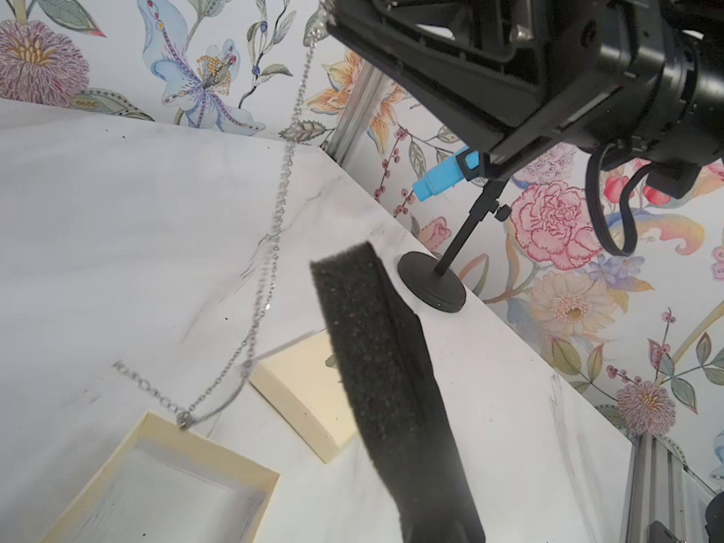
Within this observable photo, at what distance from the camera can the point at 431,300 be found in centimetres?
57.5

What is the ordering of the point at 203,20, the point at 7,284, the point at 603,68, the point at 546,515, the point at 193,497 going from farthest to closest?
1. the point at 203,20
2. the point at 546,515
3. the point at 7,284
4. the point at 193,497
5. the point at 603,68

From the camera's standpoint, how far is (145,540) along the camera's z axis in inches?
9.55

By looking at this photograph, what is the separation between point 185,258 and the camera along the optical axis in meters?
0.43

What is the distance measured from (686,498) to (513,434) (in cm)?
31.3

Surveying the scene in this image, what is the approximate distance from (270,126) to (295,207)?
0.687 ft

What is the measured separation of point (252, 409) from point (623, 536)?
0.40 meters

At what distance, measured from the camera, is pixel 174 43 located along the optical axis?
584mm

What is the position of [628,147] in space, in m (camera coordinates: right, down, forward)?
(0.117, -0.051, 0.175)

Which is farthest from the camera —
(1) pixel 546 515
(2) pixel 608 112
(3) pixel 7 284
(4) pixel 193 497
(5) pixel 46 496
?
(1) pixel 546 515

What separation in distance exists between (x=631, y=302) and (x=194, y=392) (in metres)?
0.60

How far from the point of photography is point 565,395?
56.6 centimetres

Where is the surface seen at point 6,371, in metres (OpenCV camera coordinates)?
(-0.199, 0.056, 0.286)

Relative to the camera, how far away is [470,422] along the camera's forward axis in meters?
0.43

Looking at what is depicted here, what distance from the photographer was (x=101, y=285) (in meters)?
0.36

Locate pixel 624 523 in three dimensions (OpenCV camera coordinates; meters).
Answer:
(0.289, 0.260, 0.414)

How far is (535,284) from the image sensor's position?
2.265 ft

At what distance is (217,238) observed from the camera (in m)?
0.48

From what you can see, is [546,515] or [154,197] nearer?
[546,515]

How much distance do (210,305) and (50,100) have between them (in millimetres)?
309

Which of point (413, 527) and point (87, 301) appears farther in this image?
point (87, 301)

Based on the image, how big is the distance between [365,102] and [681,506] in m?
0.78

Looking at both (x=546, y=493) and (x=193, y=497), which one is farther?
(x=546, y=493)
